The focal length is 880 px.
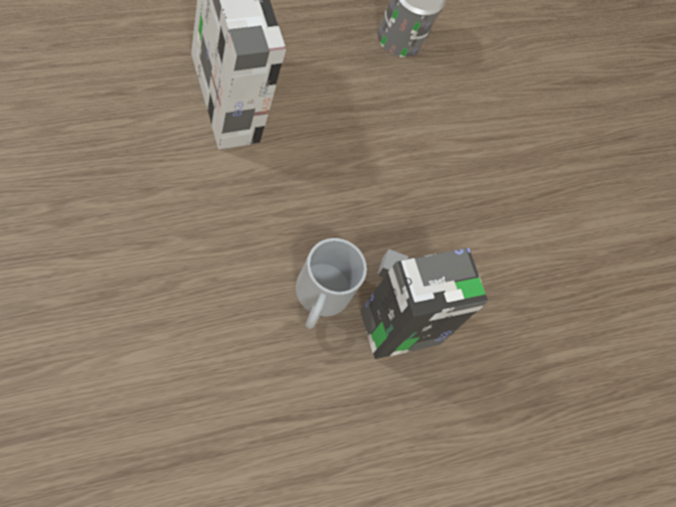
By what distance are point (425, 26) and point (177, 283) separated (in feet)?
1.681

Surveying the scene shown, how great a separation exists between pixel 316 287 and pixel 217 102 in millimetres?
284

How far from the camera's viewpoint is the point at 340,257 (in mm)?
1135

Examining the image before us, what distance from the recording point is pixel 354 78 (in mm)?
1298

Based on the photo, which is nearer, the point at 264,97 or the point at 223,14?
the point at 223,14

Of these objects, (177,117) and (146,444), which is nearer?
(146,444)

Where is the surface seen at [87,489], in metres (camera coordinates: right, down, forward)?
(-0.286, 0.269, 0.994)

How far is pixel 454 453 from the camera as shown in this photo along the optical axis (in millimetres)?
1107

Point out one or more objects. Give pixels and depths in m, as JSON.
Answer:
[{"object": "mug", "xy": [333, 275], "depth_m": 1.162}, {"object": "box", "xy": [237, 65], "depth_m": 1.026}]

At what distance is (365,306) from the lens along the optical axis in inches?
44.46

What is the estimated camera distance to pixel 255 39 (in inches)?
40.12

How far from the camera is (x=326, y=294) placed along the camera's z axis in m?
1.072

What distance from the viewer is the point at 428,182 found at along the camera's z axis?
4.118 ft

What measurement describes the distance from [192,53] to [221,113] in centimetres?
15.7

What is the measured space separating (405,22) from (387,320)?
456mm

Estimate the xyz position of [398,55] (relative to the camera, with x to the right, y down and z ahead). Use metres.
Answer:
(0.091, -0.297, 1.324)

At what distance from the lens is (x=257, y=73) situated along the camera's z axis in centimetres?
105.5

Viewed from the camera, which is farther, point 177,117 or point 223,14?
point 177,117
